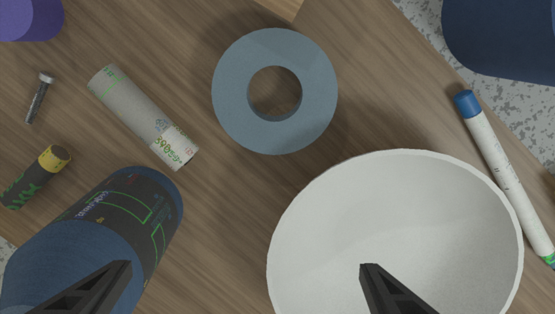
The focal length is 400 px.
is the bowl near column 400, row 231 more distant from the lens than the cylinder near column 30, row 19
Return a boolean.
true
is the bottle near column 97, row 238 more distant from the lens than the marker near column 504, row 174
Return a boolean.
false
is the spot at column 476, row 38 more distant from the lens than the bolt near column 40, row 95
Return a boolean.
false
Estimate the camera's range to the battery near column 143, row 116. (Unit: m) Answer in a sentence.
From the viewpoint of this photo, the battery near column 143, row 116 is 0.229 metres away.
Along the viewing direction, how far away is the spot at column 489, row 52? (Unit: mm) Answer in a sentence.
The camera sees the spot at column 489, row 52 at a depth of 194 millimetres.
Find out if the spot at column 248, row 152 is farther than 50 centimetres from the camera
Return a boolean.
false
